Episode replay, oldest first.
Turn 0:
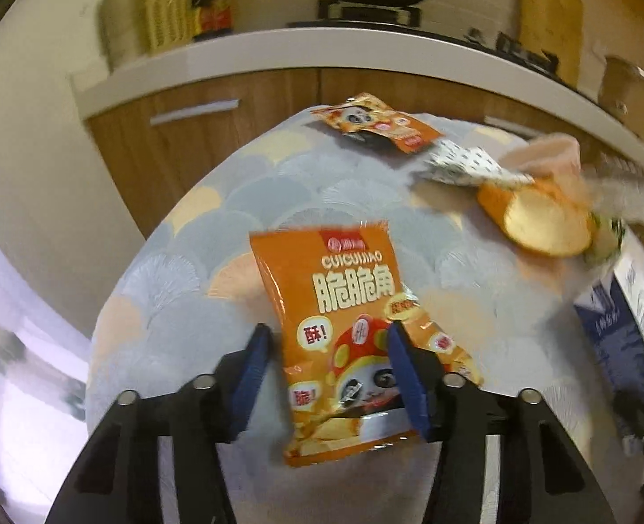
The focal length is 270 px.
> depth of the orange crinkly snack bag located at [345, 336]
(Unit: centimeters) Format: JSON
{"value_cm": 11.0}
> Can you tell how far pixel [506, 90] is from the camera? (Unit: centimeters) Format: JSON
{"value_cm": 24.5}
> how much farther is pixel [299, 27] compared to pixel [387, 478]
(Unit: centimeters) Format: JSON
{"value_cm": 13.7}
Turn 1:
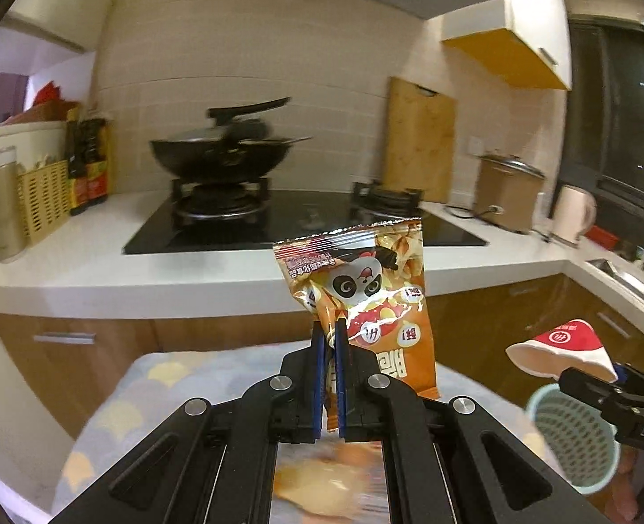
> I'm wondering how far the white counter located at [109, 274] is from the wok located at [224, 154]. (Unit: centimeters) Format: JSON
{"value_cm": 25.6}
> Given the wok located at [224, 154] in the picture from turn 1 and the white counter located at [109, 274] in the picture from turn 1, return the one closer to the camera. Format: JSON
{"value": "white counter"}
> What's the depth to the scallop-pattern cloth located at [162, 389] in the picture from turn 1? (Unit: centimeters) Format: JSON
{"value_cm": 25.4}
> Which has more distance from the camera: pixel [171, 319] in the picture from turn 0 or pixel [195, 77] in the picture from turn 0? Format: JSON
{"value": "pixel [195, 77] in the picture from turn 0"}
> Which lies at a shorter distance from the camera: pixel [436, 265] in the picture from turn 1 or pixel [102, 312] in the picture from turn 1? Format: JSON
{"value": "pixel [102, 312] in the picture from turn 1"}
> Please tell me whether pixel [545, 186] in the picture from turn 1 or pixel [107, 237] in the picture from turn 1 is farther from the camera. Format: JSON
{"value": "pixel [545, 186] in the picture from turn 1"}
